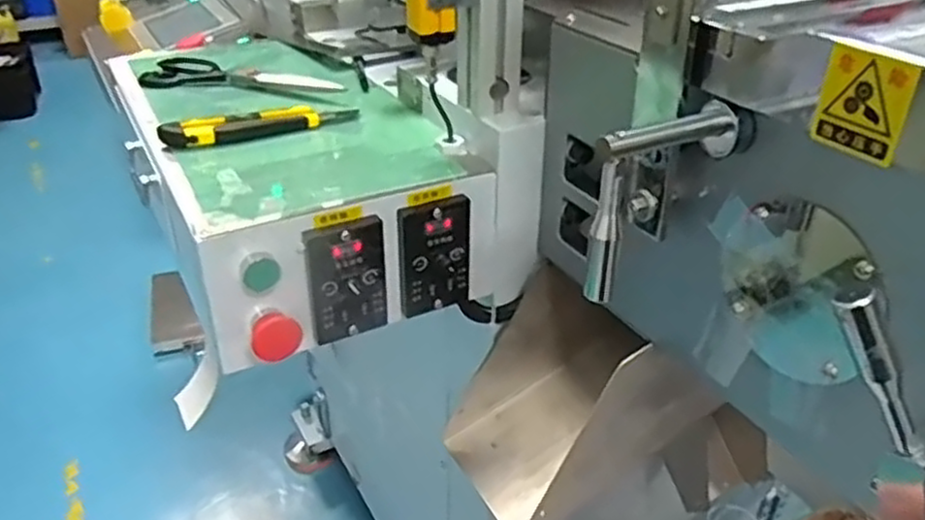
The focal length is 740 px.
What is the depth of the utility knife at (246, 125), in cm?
68.0
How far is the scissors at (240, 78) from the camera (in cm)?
78.7
